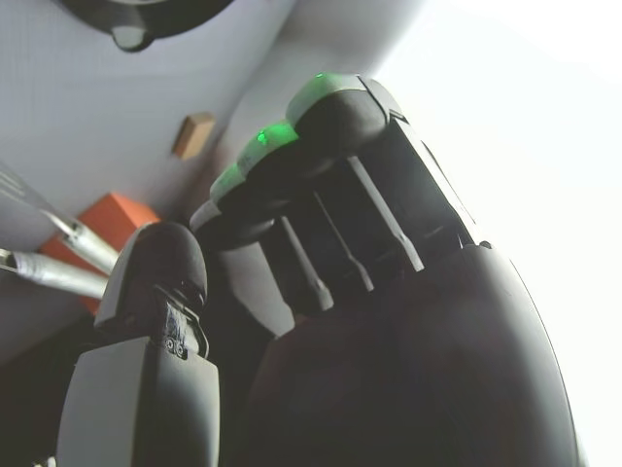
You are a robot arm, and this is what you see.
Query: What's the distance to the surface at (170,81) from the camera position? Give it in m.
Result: About 0.331 metres.
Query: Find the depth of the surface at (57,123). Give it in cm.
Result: It's roughly 26.2 centimetres from the lens.
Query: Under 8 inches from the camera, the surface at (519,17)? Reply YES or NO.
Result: NO.
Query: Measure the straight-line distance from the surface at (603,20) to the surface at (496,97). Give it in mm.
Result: roughly 121 millimetres
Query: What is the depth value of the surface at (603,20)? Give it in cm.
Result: 32.5 centimetres, roughly.
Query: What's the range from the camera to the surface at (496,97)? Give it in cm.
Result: The camera is 40.1 centimetres from the surface at (496,97).
